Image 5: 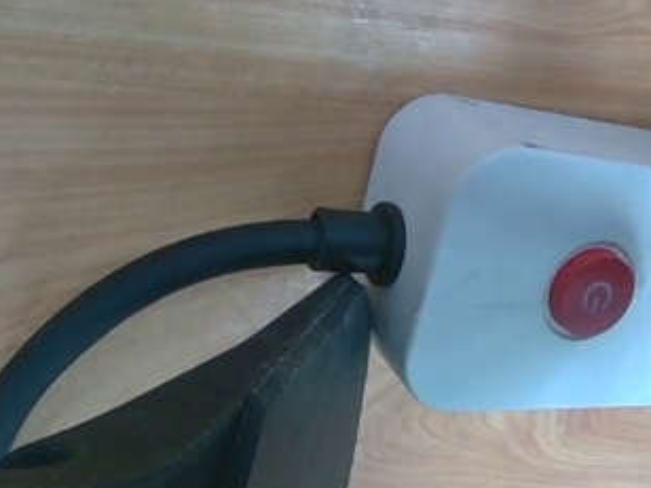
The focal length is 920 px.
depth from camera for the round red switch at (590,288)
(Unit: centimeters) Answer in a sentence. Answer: The round red switch at (590,288) appears at a camera distance of 14.3 cm.
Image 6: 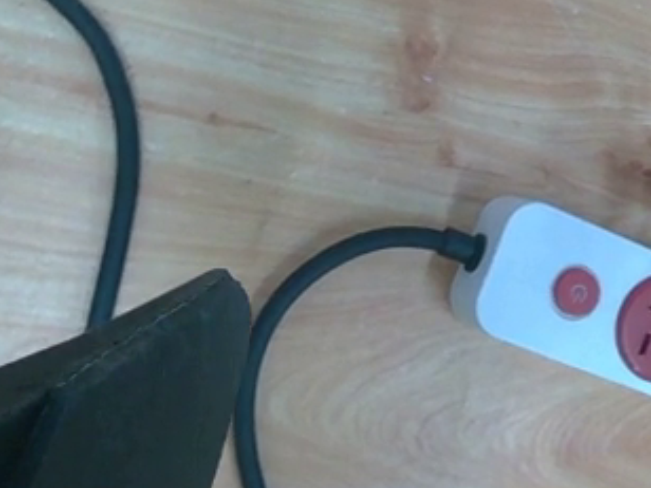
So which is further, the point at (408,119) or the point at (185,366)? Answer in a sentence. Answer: Given the point at (408,119) and the point at (185,366), the farther one from the lens is the point at (408,119).
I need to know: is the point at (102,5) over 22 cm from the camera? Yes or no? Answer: yes
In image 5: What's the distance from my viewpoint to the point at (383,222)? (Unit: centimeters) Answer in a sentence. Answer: The distance from the camera to the point at (383,222) is 14.5 cm.
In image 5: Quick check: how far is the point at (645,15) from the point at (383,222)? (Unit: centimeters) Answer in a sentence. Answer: The point at (645,15) and the point at (383,222) are 6.7 cm apart.
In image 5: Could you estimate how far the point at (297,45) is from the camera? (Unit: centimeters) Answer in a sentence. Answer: From the look of it, the point at (297,45) is 14.7 cm from the camera.
